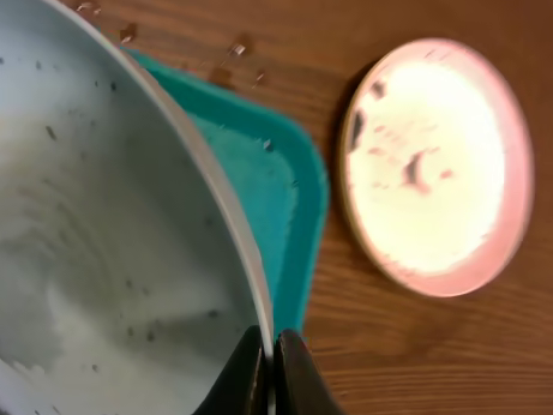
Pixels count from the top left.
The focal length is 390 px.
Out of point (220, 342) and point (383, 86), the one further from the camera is point (383, 86).
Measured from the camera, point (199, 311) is 0.117 meters away.
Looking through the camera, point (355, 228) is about 0.262 meters away.
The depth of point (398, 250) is 0.277 meters.
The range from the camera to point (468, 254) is 0.308 meters.
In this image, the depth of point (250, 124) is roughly 0.233 meters.
